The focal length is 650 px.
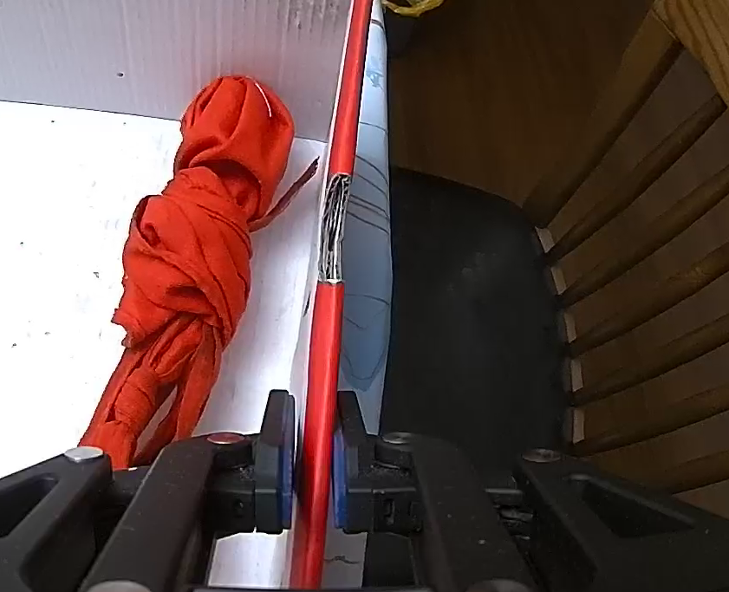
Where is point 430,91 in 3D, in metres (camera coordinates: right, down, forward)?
(0.141, -0.423, 1.298)

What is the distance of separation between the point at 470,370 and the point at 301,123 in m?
0.42

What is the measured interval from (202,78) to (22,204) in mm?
92

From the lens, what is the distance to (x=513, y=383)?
635 mm

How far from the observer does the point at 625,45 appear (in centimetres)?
151.6

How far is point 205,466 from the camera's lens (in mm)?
88

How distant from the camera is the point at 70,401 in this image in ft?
0.70

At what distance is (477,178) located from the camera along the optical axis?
4.006 ft

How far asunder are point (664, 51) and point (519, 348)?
0.32 meters

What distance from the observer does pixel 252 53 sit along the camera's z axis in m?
0.23

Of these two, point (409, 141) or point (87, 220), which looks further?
point (409, 141)

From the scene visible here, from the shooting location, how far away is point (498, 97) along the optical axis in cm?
132.7

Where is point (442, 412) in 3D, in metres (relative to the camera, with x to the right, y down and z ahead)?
(0.075, 0.110, 0.607)

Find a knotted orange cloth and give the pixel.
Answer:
(205, 247)

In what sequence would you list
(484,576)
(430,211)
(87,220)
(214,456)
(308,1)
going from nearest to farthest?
1. (484,576)
2. (214,456)
3. (308,1)
4. (87,220)
5. (430,211)

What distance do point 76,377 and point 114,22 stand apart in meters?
0.13

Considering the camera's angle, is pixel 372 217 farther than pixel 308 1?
Yes

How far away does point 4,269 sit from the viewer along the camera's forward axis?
229 millimetres
